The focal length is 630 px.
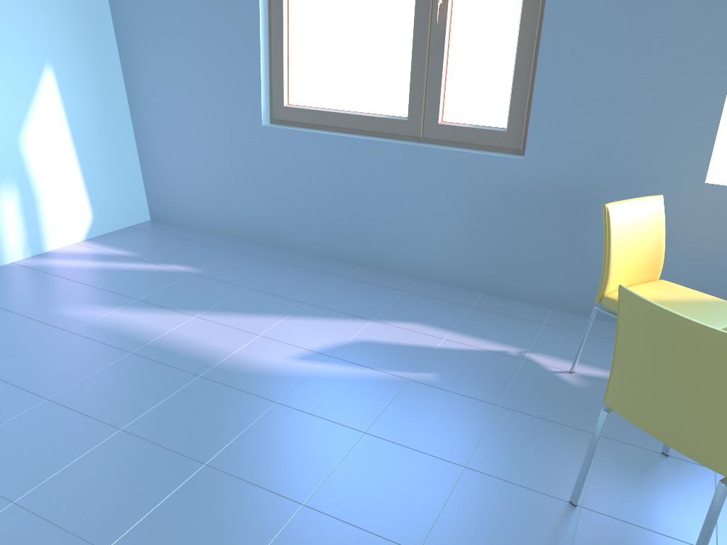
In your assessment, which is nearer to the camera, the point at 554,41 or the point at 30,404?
the point at 30,404

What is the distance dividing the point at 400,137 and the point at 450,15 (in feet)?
2.05

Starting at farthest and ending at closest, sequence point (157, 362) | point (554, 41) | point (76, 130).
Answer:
point (76, 130), point (554, 41), point (157, 362)

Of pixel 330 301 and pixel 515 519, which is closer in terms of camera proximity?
pixel 515 519

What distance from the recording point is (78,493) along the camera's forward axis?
1798mm

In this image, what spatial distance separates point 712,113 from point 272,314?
2043mm

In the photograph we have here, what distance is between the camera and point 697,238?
2702mm

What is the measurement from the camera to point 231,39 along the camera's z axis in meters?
3.44

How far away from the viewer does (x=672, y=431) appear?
5.08 feet

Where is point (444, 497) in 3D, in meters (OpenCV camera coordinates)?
(0.24, 0.66, 1.84)

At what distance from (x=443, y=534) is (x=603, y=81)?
1.97m

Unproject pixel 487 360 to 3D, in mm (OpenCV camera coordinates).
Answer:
(512, 365, 2601)

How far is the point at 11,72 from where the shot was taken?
128 inches

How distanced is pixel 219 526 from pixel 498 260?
1.94 metres

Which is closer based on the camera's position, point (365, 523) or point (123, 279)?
point (365, 523)

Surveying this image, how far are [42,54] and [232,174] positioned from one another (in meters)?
1.17

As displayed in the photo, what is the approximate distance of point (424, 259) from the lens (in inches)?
131

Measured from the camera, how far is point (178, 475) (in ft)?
6.18

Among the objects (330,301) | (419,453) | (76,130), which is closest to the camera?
(419,453)

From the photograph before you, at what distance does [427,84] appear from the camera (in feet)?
10.1

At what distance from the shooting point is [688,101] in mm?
2556

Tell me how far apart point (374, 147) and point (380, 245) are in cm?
53

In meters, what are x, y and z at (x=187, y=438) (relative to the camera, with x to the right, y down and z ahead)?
(-0.57, 0.54, 2.05)
